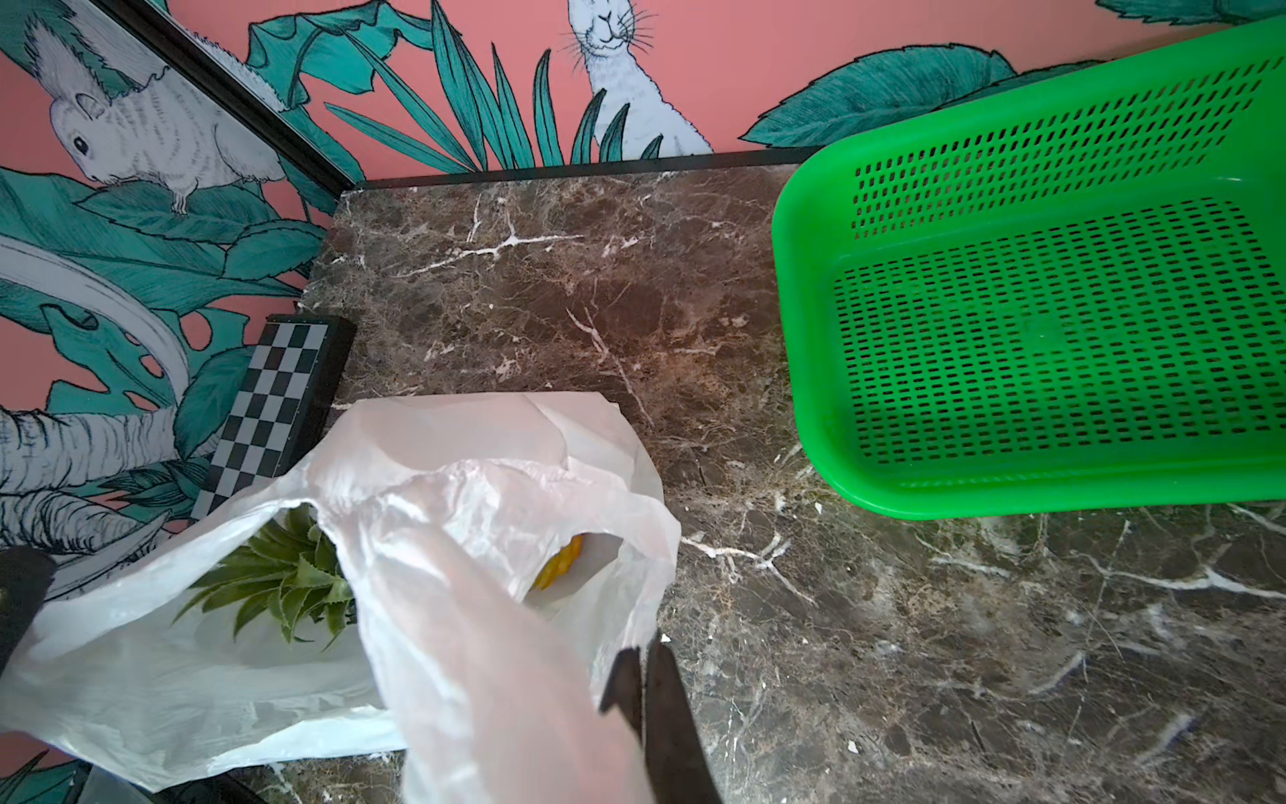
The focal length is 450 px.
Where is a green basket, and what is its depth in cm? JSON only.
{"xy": [1029, 249], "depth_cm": 37.1}
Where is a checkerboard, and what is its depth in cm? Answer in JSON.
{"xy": [274, 423], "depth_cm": 56.6}
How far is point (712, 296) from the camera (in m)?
0.456
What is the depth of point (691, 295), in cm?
46.3
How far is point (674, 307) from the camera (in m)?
0.466
